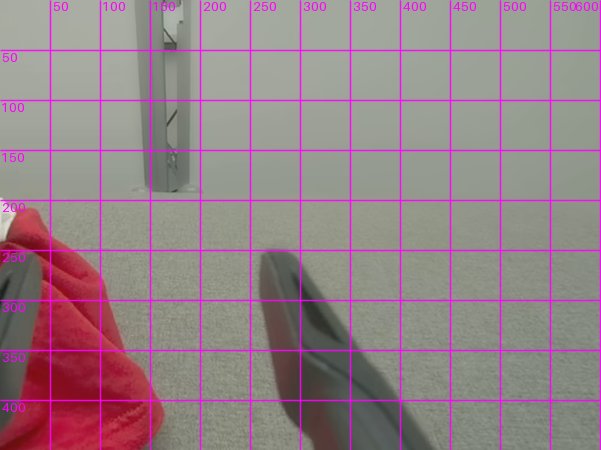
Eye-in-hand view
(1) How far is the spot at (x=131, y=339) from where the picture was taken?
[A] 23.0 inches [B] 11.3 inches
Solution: B
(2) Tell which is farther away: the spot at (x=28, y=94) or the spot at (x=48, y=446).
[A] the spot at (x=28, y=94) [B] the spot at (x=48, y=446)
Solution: A
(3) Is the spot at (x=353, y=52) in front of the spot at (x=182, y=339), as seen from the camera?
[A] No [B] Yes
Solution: A
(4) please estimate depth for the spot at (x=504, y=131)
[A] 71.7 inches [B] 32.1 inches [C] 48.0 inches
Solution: B
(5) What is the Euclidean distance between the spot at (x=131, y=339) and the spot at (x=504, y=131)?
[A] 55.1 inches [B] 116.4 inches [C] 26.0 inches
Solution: C
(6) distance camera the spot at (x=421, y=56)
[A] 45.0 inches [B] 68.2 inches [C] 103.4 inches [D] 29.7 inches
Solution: D
